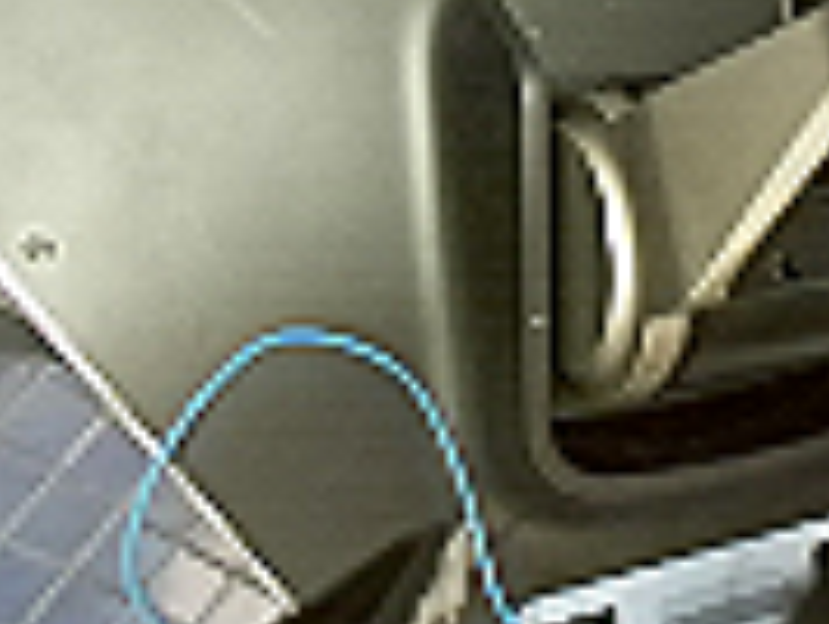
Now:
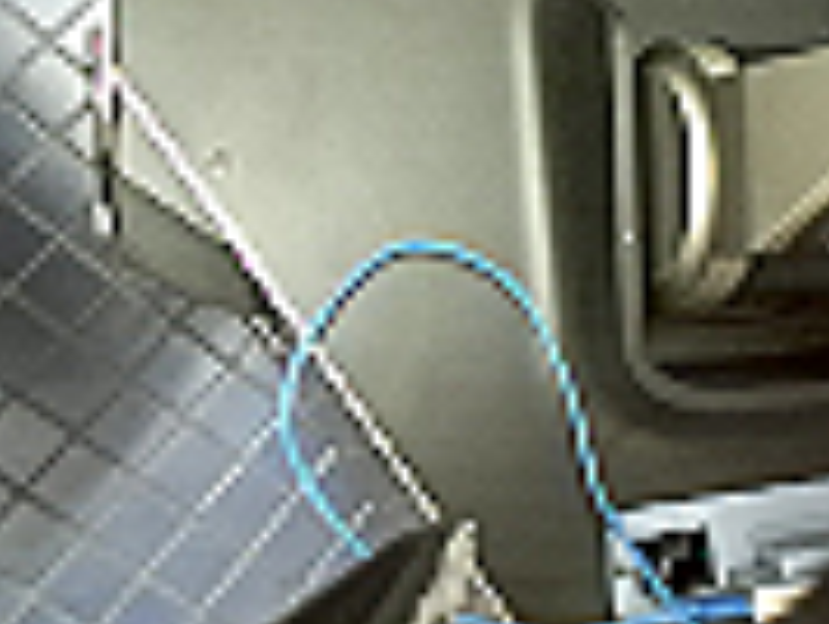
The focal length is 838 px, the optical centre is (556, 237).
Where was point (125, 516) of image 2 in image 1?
out of view
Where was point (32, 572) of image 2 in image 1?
out of view
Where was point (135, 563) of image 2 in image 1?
out of view
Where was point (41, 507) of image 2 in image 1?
out of view
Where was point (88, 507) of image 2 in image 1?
out of view
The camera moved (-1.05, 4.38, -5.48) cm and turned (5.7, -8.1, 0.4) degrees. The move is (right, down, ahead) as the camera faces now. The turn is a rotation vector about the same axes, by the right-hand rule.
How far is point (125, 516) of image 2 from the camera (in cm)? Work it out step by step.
In image 1: out of view, so can't triangulate
Estimated depth ≈ 61.7 cm
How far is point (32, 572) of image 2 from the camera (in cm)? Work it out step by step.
In image 1: out of view, so can't triangulate
Estimated depth ≈ 59.7 cm
